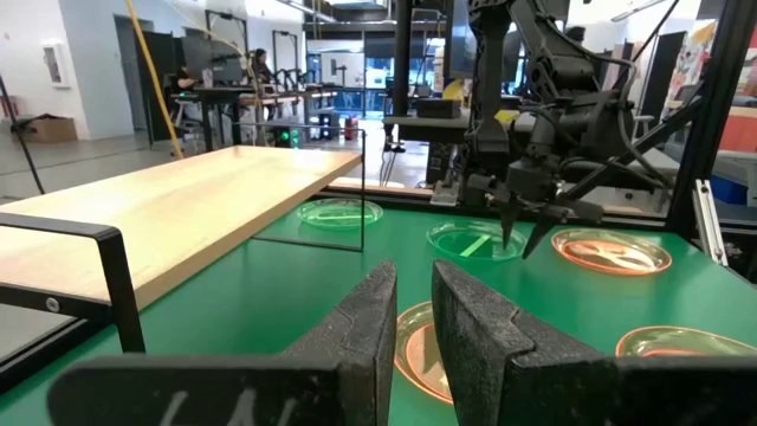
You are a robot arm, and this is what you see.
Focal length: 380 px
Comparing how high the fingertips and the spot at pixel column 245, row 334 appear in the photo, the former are higher.
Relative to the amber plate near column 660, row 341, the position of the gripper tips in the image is higher.
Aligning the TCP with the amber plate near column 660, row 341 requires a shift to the right.
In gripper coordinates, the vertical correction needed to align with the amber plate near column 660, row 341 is 0.195 meters down.
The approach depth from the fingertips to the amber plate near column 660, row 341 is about 0.222 meters.
